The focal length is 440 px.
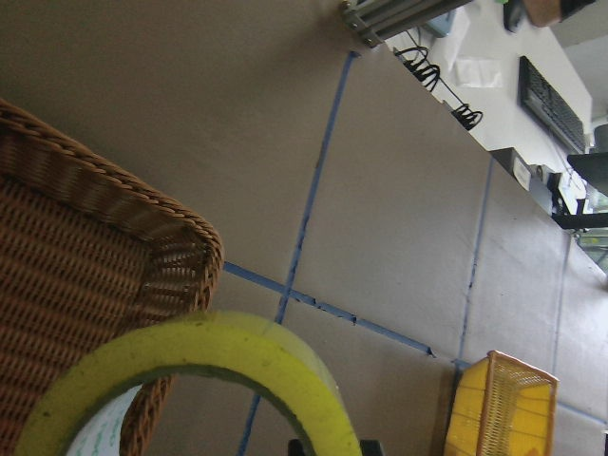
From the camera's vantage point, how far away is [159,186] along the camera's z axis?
40.0cm

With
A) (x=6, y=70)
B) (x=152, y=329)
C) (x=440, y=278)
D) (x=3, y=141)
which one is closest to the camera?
(x=152, y=329)

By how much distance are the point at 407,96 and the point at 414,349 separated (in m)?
0.33

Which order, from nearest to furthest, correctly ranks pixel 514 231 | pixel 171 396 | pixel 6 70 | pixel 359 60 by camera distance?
pixel 6 70 → pixel 171 396 → pixel 359 60 → pixel 514 231

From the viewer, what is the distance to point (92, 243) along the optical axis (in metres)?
0.36

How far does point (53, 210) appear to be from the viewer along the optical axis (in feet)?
1.12

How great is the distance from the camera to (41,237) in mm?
338

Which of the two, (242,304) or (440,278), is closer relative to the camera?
(242,304)

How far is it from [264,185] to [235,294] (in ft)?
0.38

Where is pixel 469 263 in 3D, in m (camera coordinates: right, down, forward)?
(0.247, 0.049, 0.662)

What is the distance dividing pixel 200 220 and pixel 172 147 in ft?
0.27

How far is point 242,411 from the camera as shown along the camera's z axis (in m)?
0.43

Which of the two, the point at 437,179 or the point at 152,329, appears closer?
the point at 152,329

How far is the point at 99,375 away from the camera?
137 millimetres

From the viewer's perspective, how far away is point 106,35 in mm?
380

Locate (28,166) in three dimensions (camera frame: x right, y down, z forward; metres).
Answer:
(-0.196, -0.045, 0.313)

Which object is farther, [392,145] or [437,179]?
[437,179]

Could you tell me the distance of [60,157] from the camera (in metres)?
0.31

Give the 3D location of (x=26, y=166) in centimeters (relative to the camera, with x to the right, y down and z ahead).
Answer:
(-19.7, -4.5, 31.2)

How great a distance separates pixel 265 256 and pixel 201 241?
0.290 ft

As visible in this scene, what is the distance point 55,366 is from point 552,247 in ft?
2.72

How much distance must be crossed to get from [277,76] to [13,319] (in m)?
0.33

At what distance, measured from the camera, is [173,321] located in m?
0.14
